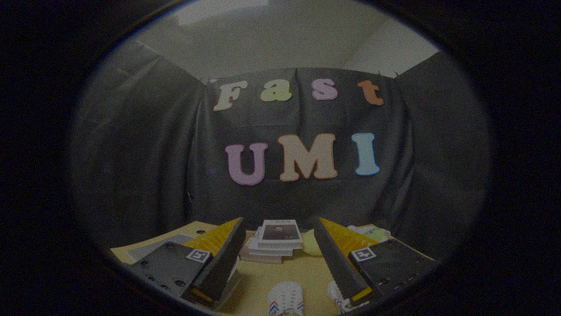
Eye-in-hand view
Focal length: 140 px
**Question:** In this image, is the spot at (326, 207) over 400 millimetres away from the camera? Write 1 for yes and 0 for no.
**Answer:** 1

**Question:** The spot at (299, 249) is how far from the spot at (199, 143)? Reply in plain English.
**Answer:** It comes to 991 millimetres.

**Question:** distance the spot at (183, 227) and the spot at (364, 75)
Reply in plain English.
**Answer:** approx 1820 millimetres

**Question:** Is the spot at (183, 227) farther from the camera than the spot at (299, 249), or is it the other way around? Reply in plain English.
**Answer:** Probably the spot at (183, 227).

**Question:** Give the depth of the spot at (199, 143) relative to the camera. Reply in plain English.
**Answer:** I'd say 913 millimetres.

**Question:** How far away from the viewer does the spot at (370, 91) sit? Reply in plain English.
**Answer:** Its depth is about 828 millimetres.

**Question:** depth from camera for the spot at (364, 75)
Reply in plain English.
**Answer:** It's 842 millimetres away.

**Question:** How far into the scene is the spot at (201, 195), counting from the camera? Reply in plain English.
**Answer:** About 884 millimetres from the camera.

